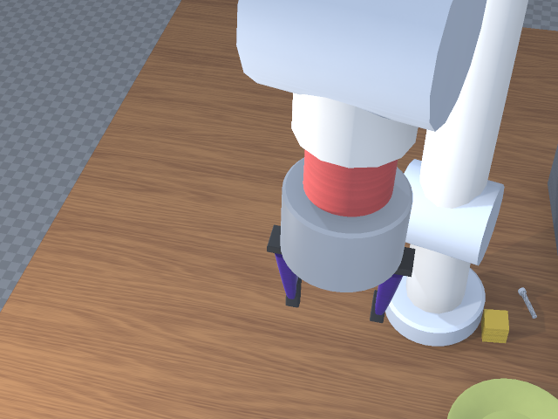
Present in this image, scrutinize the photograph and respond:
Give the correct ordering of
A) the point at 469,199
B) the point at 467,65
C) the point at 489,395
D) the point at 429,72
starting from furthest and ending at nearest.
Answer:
the point at 489,395
the point at 469,199
the point at 467,65
the point at 429,72

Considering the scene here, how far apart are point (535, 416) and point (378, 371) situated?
180mm

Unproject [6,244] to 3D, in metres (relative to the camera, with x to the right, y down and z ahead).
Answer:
(-0.657, 0.085, 2.037)

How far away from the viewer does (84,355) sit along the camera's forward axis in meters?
1.021

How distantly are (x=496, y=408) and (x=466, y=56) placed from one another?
1.993 feet

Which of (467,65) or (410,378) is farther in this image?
(410,378)

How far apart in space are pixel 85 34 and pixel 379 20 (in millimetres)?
2374

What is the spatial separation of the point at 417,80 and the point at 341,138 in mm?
68

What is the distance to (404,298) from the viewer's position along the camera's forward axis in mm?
1013

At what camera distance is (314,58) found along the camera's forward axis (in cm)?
39.6

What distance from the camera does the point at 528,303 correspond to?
1033 mm

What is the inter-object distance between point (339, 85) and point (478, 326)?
0.685m

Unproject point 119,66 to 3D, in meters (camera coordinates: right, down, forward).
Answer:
(-0.470, -0.421, 2.494)

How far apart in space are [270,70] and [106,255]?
75.7 cm

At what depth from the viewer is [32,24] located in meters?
2.666

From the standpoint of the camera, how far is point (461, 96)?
794 millimetres

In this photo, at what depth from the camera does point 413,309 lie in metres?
1.001

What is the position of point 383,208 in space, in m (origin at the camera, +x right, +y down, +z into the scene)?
(0.061, -0.001, 0.494)

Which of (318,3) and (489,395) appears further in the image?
(489,395)

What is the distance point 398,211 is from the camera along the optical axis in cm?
49.3

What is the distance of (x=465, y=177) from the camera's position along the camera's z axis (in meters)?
0.847

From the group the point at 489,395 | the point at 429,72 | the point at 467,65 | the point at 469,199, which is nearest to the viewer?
the point at 429,72

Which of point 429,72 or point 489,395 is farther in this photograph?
point 489,395
